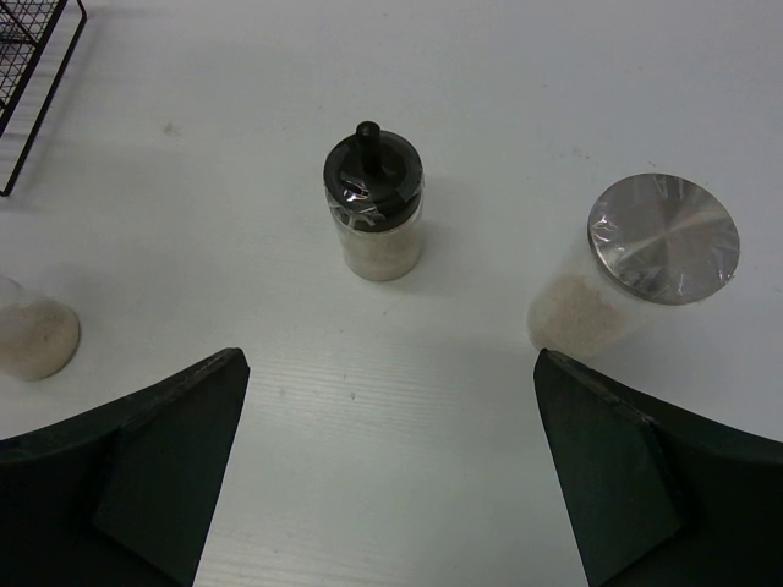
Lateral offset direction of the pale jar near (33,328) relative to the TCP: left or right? left
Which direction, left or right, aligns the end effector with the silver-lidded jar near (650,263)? right
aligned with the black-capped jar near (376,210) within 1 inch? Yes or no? no
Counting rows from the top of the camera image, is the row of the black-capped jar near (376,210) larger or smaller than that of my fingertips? smaller
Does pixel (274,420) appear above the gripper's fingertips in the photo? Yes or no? no
